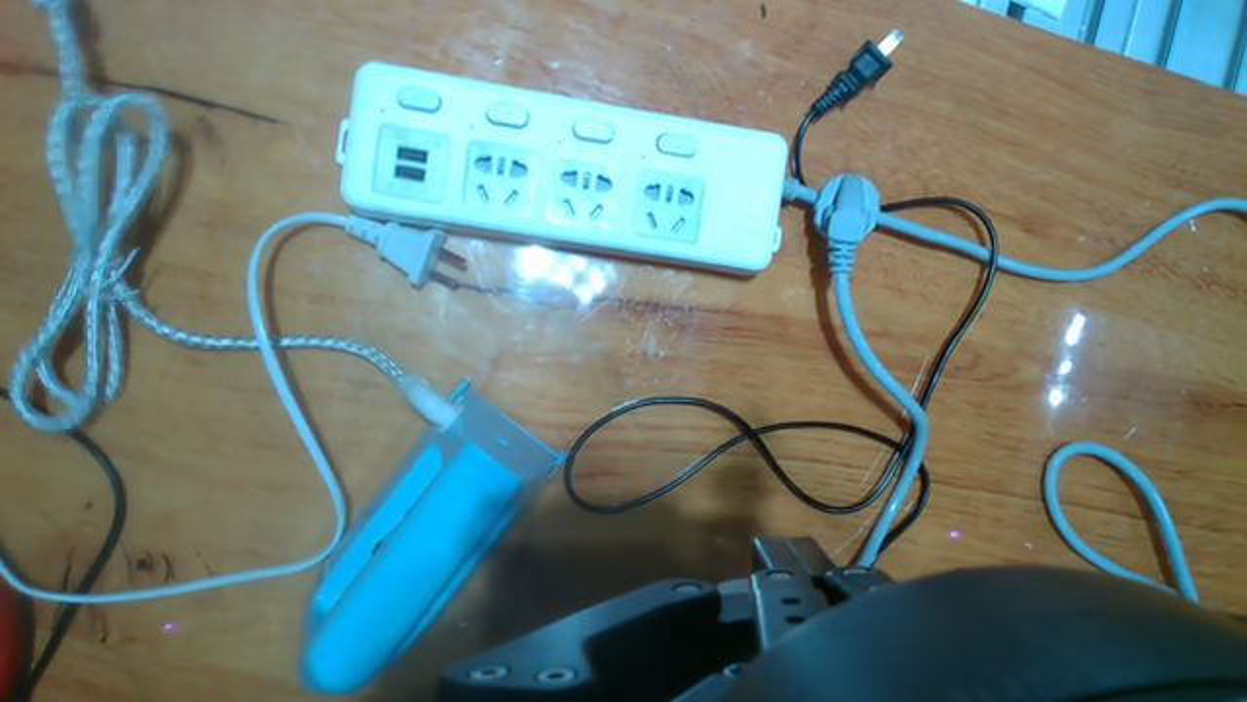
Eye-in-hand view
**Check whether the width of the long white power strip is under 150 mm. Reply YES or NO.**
YES.

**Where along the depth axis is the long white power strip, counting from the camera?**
429 mm.

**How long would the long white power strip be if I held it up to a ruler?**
218 mm.

